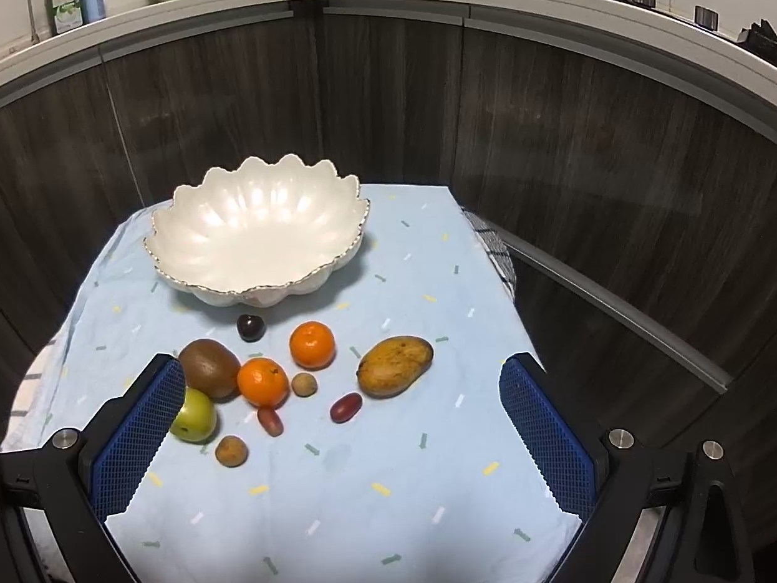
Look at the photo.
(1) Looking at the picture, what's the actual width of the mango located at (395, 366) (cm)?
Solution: The width across the mango located at (395, 366) works out to 4.8 centimeters.
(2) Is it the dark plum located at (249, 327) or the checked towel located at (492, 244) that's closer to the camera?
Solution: In the depth comparison of the dark plum located at (249, 327) and the checked towel located at (492, 244), the closer one is the dark plum.
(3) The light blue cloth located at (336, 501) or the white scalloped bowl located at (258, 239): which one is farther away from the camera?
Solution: Ranking the light blue cloth located at (336, 501) and the white scalloped bowl located at (258, 239) by depth, the farther comes out as the white scalloped bowl.
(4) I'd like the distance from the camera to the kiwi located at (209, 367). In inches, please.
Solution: Along the camera's viewing axis, the kiwi located at (209, 367) is 12.4 inches out.
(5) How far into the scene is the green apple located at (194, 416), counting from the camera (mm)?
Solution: The green apple located at (194, 416) is at a depth of 280 millimeters.
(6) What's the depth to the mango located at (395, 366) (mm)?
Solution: The range from the camera to the mango located at (395, 366) is 320 millimeters.
